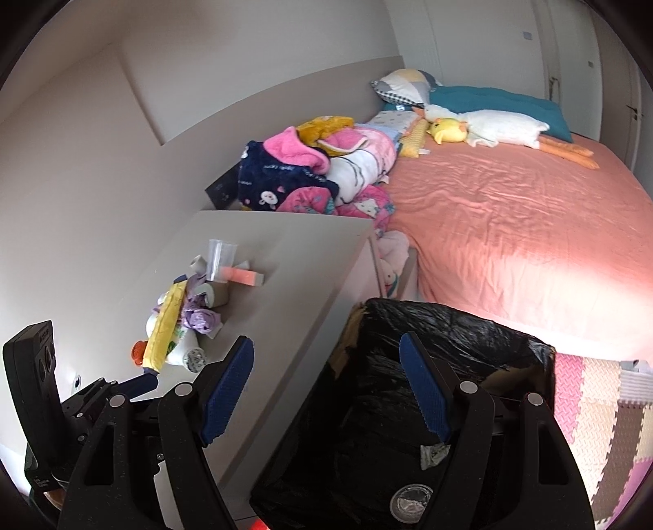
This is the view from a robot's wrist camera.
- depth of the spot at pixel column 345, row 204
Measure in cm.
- 70.6 centimeters.
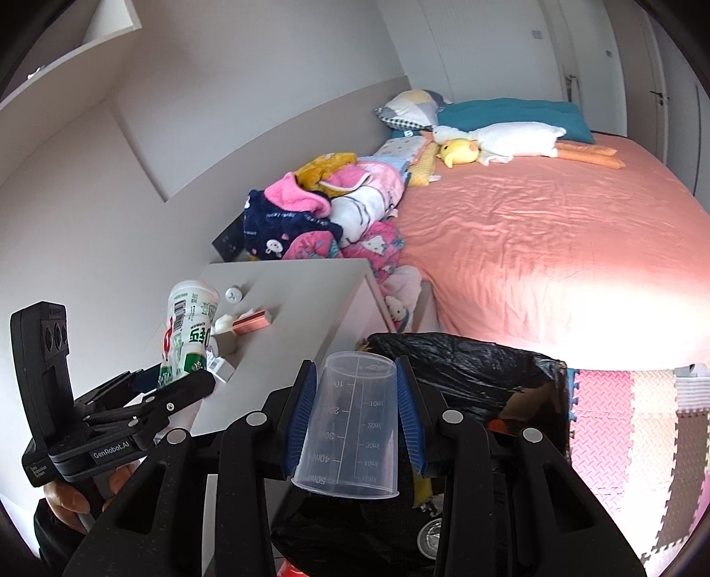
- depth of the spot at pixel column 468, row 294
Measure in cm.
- 75.7 centimeters.
